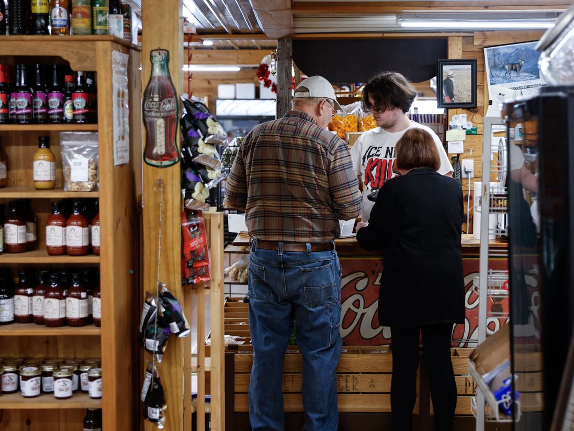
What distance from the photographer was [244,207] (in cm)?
376

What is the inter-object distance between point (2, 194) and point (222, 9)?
12.9 ft

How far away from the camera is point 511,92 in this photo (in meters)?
7.40

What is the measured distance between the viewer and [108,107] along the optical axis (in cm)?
288

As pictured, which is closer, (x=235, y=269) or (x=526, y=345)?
(x=526, y=345)

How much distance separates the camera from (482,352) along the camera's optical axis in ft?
7.64

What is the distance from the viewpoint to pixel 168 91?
3.05m

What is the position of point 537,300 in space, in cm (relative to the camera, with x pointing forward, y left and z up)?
(178, -60, -20)

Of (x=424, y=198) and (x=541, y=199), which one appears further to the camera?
(x=424, y=198)

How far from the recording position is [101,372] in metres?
3.09

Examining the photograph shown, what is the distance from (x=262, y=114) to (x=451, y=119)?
6.17 meters

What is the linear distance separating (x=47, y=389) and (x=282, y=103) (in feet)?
14.4

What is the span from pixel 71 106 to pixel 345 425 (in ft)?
7.47

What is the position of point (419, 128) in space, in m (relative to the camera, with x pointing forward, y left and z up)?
(3.69, -0.66, 0.43)

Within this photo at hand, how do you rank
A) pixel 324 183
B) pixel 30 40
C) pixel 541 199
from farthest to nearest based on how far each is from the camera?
pixel 324 183
pixel 30 40
pixel 541 199

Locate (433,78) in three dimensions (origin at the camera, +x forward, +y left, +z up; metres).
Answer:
(7.68, -1.52, 1.42)

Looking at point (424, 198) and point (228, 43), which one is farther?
point (228, 43)

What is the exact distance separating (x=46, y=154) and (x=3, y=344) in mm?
936

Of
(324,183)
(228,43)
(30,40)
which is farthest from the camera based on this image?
(228,43)

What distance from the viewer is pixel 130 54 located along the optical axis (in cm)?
322

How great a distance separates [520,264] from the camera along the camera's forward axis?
2.00m

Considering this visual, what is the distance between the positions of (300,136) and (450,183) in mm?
770

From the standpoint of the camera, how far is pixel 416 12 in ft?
20.2
